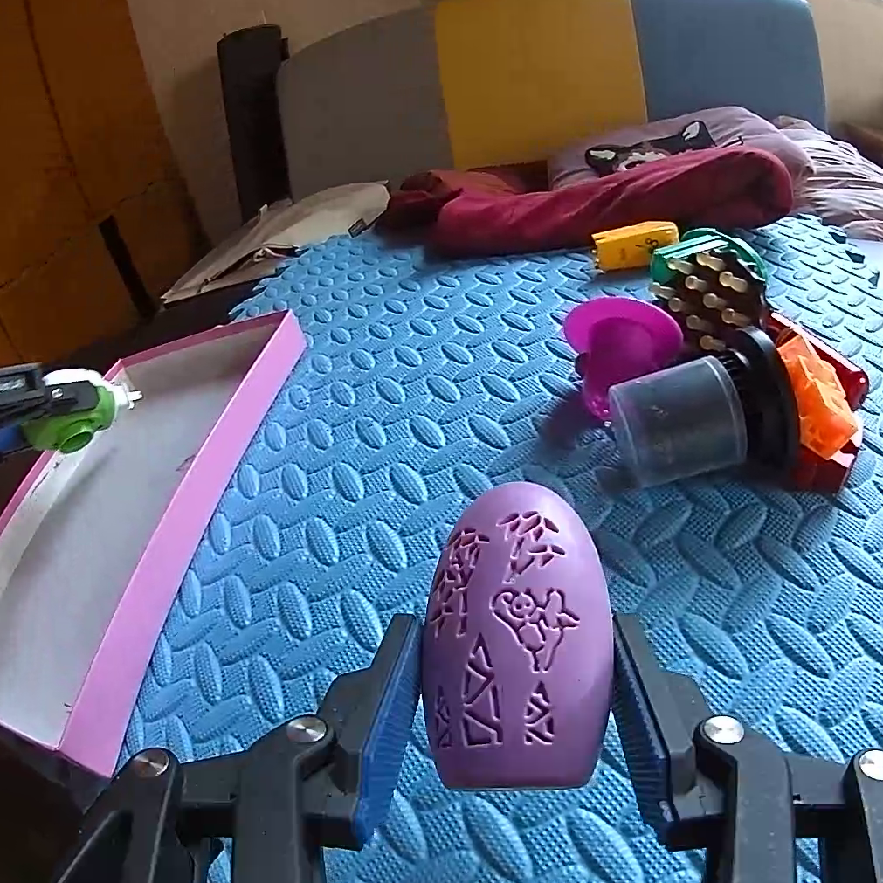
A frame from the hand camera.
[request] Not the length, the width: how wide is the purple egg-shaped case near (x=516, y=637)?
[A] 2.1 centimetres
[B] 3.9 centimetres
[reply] [B] 3.9 centimetres
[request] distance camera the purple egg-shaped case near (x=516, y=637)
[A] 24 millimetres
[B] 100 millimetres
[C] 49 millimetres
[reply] [B] 100 millimetres
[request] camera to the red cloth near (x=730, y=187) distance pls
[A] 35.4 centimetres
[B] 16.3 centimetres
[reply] [A] 35.4 centimetres
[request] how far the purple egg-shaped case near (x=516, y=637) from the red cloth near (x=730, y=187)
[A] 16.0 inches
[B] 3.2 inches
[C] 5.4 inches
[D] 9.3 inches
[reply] [A] 16.0 inches
